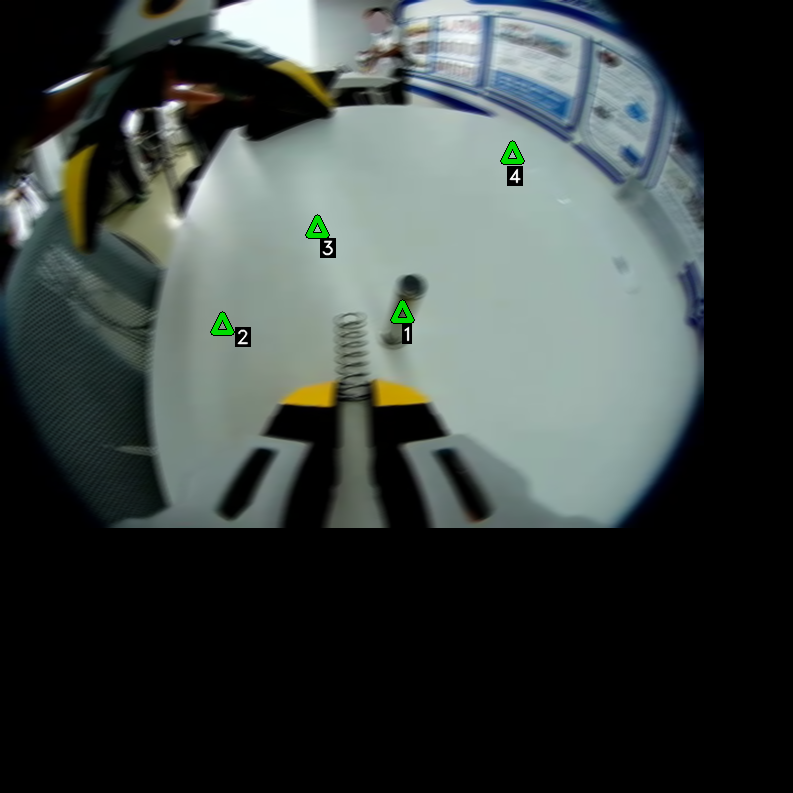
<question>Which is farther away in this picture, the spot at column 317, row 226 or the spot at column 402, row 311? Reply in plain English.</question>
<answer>The spot at column 317, row 226 sits farther back.</answer>
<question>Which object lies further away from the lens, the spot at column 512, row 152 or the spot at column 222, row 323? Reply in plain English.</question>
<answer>That would be the spot at column 512, row 152.</answer>
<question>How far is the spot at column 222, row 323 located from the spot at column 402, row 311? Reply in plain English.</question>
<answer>It's about 12.7 cm.</answer>
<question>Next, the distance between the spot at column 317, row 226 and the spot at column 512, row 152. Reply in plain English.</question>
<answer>Best guess: 47.0 cm.</answer>
